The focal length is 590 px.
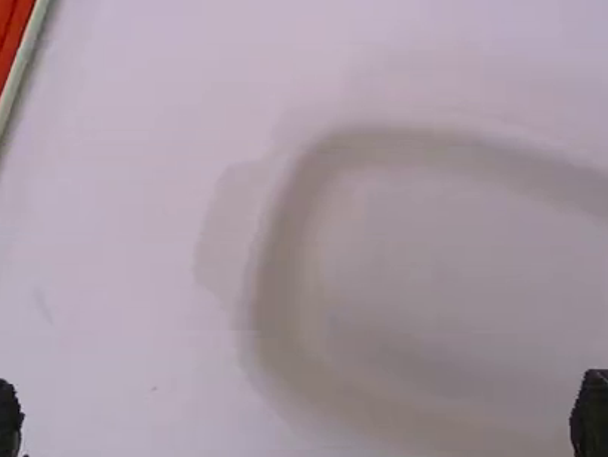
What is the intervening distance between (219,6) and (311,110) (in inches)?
3.14

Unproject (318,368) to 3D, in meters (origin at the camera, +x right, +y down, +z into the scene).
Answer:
(0.007, 0.066, 0.282)

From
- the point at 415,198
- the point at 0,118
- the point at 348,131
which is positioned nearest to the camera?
the point at 348,131

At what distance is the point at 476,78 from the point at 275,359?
173mm

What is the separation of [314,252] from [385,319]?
0.047 m

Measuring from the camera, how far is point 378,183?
28.9 centimetres

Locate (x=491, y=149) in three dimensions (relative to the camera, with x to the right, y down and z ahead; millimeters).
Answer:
(84, -36, 261)

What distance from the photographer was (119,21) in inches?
12.48

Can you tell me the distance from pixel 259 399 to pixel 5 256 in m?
0.154

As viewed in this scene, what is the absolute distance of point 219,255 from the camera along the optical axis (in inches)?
11.63

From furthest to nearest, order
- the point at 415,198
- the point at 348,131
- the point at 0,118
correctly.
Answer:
the point at 0,118
the point at 415,198
the point at 348,131

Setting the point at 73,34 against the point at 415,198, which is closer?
the point at 415,198

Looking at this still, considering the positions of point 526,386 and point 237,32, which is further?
point 237,32

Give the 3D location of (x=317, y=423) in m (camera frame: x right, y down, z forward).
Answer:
(0.006, 0.091, 0.281)

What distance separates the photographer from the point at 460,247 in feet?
0.925

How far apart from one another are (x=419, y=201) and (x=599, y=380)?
20.0 centimetres

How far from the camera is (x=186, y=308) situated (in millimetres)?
294

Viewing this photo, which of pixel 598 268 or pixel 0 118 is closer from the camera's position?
pixel 598 268

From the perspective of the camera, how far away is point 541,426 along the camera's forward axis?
0.268m

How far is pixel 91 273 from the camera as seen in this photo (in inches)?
11.85

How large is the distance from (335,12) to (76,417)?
9.70 inches

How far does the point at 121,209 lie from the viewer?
0.996ft

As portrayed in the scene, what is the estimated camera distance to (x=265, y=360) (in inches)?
11.20
